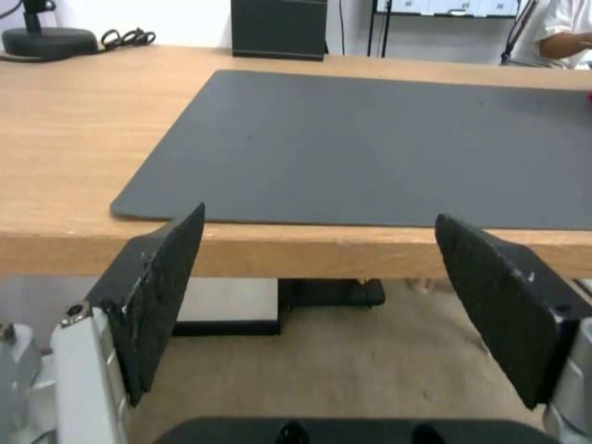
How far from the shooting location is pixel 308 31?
645 mm

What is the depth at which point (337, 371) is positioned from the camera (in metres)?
1.035

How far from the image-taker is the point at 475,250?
0.103 m

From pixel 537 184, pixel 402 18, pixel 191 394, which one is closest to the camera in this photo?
pixel 537 184

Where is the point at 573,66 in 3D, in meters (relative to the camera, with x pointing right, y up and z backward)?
(1.519, 0.639, -1.628)

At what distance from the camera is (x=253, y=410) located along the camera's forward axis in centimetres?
92.8

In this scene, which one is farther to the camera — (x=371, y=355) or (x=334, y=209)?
(x=371, y=355)

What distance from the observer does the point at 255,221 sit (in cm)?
20.9

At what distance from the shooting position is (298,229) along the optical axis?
212 millimetres

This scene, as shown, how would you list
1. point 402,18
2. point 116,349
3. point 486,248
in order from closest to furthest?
point 116,349 < point 486,248 < point 402,18

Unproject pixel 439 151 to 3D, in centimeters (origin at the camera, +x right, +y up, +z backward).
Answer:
(15.2, 5.7, -31.6)

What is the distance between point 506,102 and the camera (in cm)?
49.1

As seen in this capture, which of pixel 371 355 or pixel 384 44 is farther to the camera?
pixel 384 44

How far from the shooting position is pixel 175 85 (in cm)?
45.5

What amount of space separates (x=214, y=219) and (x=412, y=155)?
20.5cm

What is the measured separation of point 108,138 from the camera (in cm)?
29.5

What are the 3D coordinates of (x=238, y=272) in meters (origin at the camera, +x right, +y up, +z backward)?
(-0.042, -0.028, -0.219)

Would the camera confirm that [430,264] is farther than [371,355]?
No

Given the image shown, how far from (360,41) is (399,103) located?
8.892 feet

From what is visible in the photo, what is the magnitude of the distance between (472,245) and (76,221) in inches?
9.17

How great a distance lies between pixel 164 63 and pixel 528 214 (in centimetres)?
58.7

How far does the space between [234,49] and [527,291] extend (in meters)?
0.671
